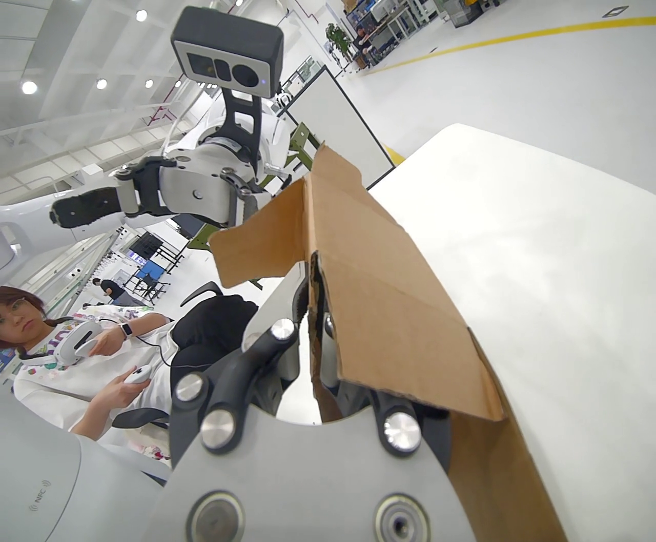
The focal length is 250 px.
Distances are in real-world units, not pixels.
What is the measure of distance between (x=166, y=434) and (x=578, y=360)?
1.138 meters

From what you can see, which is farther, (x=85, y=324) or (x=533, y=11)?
(x=533, y=11)

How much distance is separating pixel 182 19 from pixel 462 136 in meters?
0.427

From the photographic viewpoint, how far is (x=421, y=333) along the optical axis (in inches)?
3.30

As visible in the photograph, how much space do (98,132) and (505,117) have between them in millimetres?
7209

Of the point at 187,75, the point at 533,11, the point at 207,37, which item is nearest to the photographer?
the point at 207,37

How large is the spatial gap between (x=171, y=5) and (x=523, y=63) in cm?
587.2

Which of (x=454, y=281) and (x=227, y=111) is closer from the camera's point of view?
(x=227, y=111)

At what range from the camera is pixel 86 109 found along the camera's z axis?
169.10 inches

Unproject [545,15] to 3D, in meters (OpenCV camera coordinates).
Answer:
(1.323, -1.485, 1.273)

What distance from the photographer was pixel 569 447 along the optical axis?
0.462ft

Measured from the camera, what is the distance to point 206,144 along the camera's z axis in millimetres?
209

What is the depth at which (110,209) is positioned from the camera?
160mm

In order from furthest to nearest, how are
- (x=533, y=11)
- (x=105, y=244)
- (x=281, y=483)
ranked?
(x=105, y=244)
(x=533, y=11)
(x=281, y=483)

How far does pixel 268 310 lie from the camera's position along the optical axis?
0.308ft

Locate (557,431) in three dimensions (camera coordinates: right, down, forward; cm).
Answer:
(15.7, 11.7, 15.0)

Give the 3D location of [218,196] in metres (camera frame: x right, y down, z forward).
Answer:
(-0.084, -0.049, 0.186)

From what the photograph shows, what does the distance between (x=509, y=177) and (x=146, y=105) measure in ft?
24.922

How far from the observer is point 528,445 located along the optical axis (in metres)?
0.157

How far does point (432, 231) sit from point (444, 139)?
223 mm

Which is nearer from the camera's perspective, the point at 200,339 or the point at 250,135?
the point at 250,135

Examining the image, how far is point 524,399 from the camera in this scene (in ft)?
0.572

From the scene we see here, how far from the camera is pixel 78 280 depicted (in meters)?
4.703
